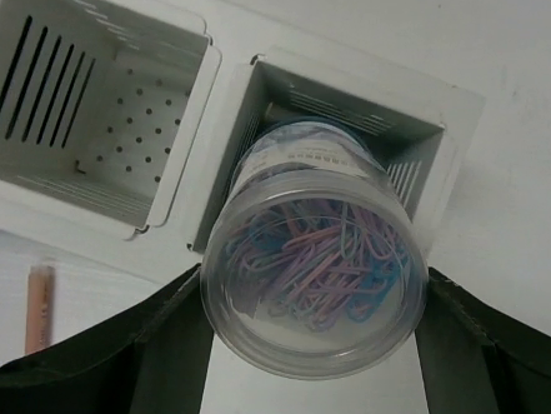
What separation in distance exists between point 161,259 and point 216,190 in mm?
32

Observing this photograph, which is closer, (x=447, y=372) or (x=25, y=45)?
(x=447, y=372)

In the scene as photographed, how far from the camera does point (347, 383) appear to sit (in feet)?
1.027

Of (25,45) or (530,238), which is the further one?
(530,238)

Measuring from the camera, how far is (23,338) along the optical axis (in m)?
0.317

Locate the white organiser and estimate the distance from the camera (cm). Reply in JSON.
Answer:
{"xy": [218, 46], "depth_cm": 17.7}

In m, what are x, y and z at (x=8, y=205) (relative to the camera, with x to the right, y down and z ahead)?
(-0.096, 0.000, 0.185)

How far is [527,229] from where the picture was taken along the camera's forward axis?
30.5 cm

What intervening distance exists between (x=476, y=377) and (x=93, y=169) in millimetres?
248

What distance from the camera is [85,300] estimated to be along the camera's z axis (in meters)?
0.315

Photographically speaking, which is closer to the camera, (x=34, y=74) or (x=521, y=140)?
(x=34, y=74)

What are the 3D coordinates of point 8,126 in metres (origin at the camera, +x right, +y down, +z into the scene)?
(-0.109, -0.033, 0.208)

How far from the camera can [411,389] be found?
0.313 metres

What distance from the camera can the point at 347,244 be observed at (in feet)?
0.432

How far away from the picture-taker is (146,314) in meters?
0.105

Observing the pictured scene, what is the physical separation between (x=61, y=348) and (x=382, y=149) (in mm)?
193

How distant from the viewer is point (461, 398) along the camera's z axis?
3.75 inches

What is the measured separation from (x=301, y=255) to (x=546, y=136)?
0.796ft
